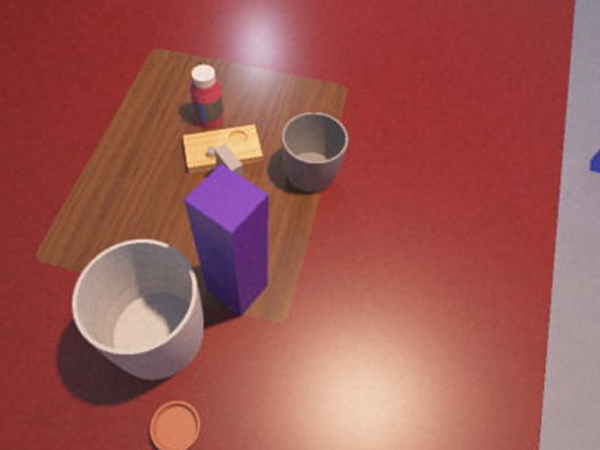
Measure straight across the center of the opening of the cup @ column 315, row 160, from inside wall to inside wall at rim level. Approximately 7.8 cm.
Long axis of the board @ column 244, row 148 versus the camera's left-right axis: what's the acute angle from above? Approximately 13°.
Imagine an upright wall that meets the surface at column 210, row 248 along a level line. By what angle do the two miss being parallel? Approximately 0°.
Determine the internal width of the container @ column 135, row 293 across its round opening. Approximately 10.9 cm.
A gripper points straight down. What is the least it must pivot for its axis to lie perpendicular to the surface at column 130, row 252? Approximately 89°.
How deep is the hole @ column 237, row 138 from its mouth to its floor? Approximately 0.5 cm.
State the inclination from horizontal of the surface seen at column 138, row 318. Approximately 0°.
